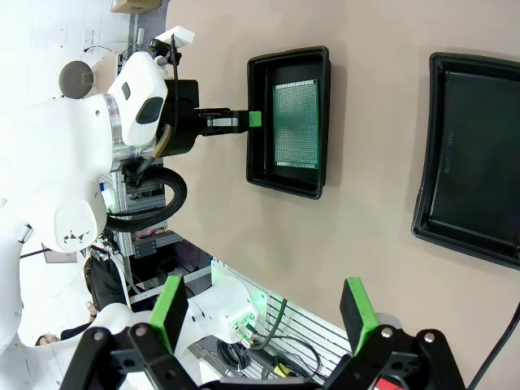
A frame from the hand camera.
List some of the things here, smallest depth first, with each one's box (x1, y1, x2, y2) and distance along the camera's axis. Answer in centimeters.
- black plastic tray: [412, 53, 520, 269], 24.8 cm
- black plastic tray: [246, 46, 331, 199], 40.5 cm

